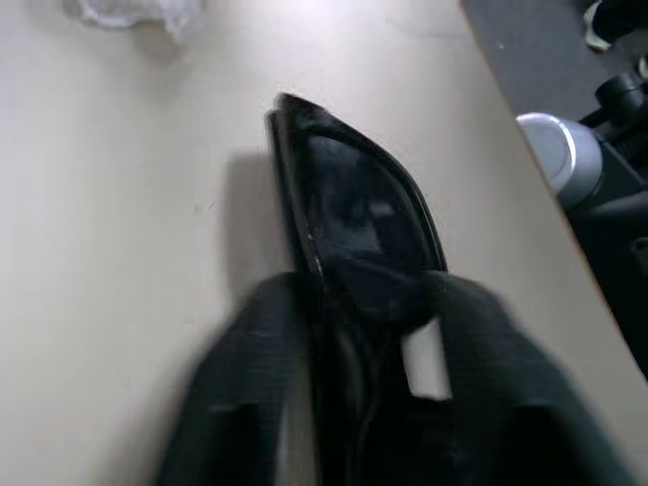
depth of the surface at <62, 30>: 130mm
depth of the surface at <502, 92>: 178mm
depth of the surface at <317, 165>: 114mm
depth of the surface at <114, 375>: 91mm
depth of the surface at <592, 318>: 137mm
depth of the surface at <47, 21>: 130mm
